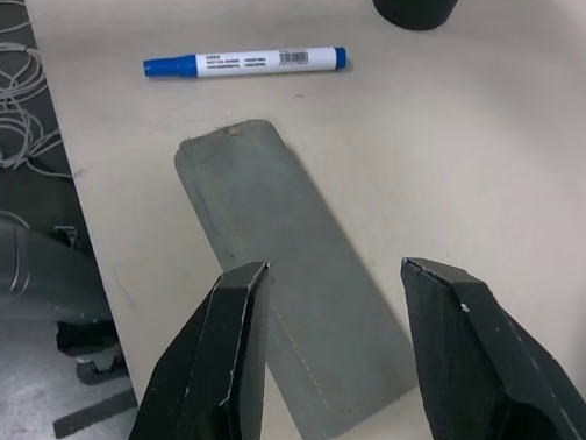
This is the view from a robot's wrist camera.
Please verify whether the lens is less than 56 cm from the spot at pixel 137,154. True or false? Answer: true
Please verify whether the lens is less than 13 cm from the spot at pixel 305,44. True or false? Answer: false
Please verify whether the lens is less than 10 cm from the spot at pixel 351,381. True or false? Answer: false
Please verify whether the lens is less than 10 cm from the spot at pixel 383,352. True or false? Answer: false
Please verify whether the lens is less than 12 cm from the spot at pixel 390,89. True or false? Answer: false
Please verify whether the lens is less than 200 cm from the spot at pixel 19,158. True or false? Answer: true
